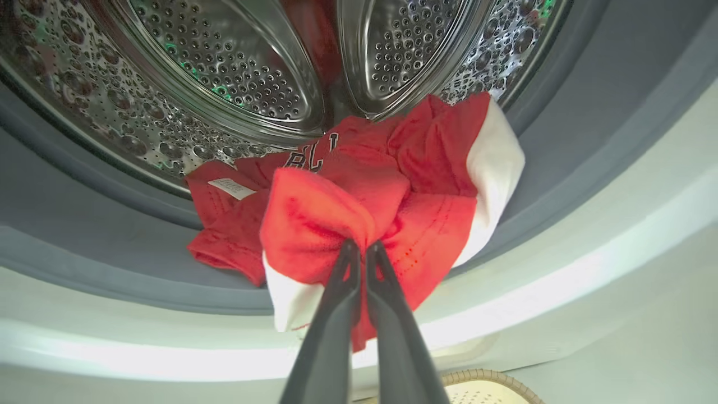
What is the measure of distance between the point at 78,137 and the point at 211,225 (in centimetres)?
8.7

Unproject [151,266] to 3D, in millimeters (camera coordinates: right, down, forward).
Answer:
(-104, 26, 134)

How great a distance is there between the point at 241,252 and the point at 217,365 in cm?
5.8

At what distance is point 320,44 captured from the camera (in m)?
0.36

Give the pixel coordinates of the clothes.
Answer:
[336, 208]

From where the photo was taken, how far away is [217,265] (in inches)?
6.05

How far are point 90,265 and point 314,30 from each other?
1.157ft

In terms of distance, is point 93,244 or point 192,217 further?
point 192,217

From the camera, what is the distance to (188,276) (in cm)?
14.2

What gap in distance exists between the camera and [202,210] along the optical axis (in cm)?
17.7

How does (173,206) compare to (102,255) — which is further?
(173,206)

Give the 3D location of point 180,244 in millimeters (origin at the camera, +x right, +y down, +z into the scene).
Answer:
(-103, 17, 155)

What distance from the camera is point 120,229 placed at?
0.14 metres

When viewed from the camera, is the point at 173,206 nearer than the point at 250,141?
Yes

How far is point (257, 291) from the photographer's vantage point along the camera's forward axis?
0.504 ft

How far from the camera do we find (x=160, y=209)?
0.538 ft

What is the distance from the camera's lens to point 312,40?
35.3 centimetres

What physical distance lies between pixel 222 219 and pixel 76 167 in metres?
0.08
